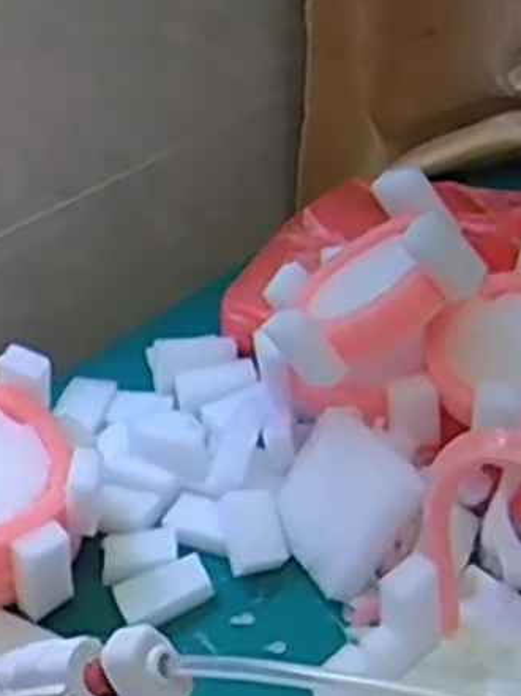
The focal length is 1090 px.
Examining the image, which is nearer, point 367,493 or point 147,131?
point 367,493

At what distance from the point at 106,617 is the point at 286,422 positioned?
5.71 inches

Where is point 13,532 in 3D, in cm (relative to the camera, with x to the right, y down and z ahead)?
(-12.1, 9.0, 54.3)

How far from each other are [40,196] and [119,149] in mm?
77

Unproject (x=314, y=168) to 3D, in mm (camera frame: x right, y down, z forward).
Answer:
(57, -188, 1126)

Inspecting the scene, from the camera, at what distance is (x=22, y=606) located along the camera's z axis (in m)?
0.563

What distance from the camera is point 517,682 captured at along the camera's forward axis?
20.27 inches

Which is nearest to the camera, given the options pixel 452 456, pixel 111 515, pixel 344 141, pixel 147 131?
pixel 452 456

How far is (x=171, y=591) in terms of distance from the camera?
1.898ft

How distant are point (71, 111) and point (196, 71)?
4.71 inches

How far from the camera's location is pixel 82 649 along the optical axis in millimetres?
446

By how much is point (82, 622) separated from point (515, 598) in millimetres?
219

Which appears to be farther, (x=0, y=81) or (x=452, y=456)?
(x=0, y=81)

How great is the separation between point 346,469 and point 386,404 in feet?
0.146

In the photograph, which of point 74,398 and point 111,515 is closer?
point 111,515

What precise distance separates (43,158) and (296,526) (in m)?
0.385

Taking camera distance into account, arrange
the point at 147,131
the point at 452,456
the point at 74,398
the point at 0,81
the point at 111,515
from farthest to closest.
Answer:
1. the point at 147,131
2. the point at 0,81
3. the point at 74,398
4. the point at 111,515
5. the point at 452,456

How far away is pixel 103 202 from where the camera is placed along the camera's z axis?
34.66 inches

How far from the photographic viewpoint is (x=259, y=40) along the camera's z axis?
931 mm

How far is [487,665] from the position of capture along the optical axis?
52.2cm

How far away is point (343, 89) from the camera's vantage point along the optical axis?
1061 mm

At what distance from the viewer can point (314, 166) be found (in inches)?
44.20

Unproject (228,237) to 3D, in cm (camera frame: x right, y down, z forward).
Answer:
(-2.9, -10.0, 98.2)
